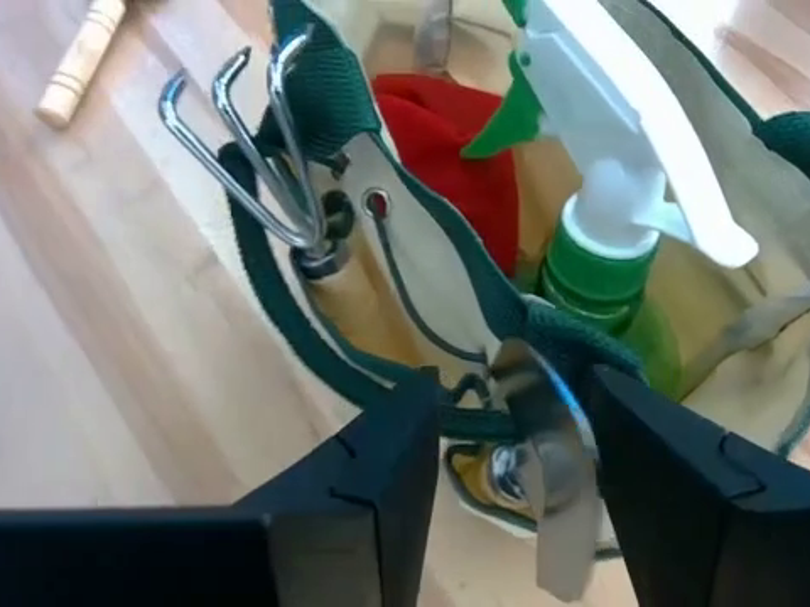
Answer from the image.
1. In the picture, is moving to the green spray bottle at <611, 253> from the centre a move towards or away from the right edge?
Towards
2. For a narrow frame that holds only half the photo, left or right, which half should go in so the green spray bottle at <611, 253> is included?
Right
